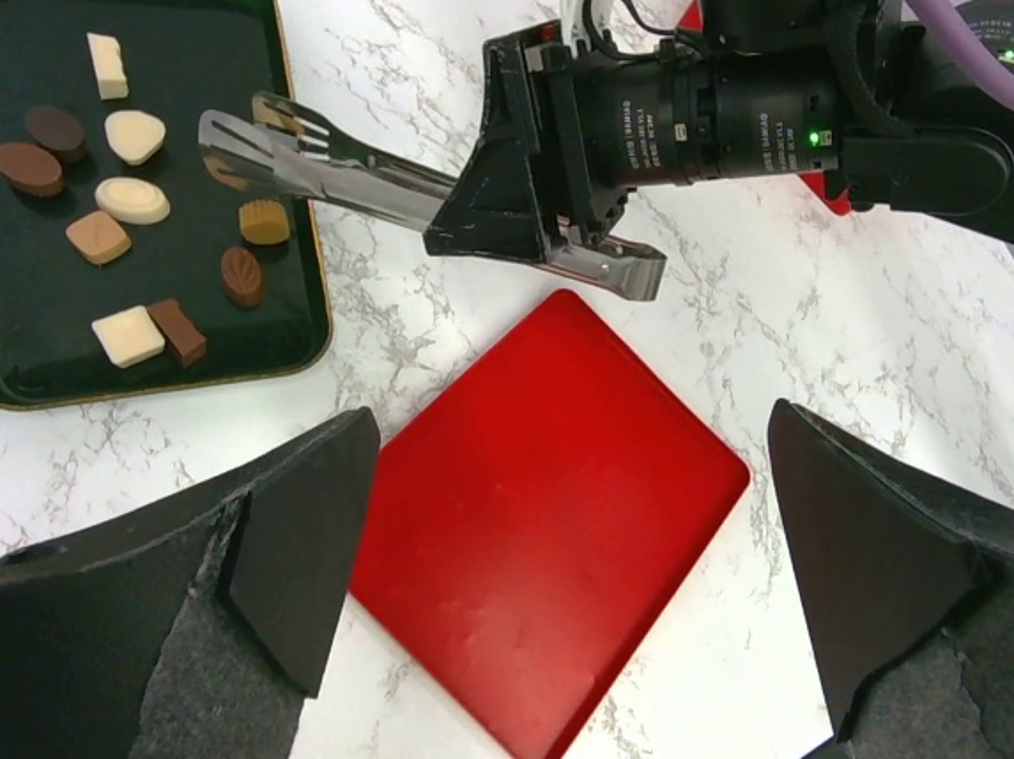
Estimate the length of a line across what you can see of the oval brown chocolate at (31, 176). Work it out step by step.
Actual span ≈ 3.0 cm
Edge pixels: (31, 145), (31, 195)
Span in the image = 195 - 145 = 50 px
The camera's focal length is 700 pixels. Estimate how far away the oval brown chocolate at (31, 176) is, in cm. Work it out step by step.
Depth = focal length * actual span / span in the image = 700 * 3.0 / 50 = 42.0 cm
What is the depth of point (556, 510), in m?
0.451
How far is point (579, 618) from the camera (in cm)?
43.0
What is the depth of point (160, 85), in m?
0.461
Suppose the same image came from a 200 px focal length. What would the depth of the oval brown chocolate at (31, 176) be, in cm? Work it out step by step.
Depth = focal length * actual span / span in the image = 200 * 3.0 / 50 = 12.0 cm
